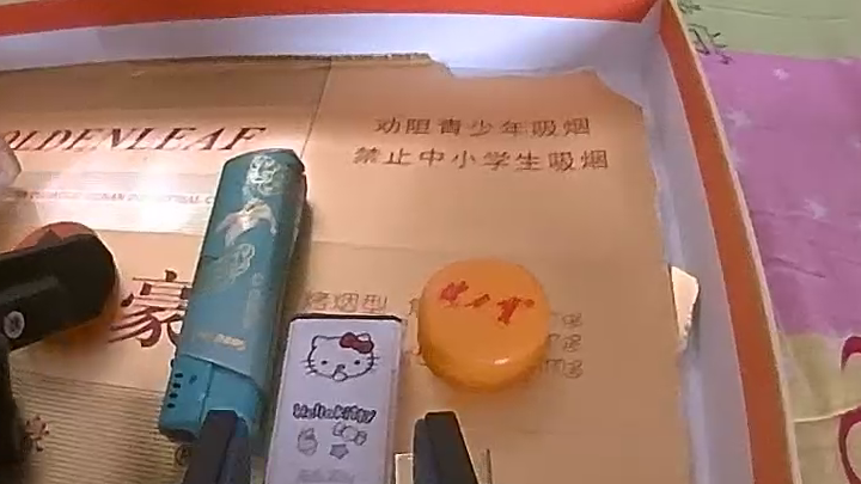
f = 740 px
Measure the width of the yellow-orange lid from the image.
That'd be about 2.9 centimetres.
I'm trying to tell which is farther from the camera, the teal tube or the Hello Kitty case.
The teal tube lies farther out.
Taking depth into account, what's the distance between the Hello Kitty case at [322, 483] and the teal tube at [244, 280]?
Close to 5.3 centimetres.
please estimate depth for the yellow-orange lid
It's roughly 15.5 centimetres from the lens.
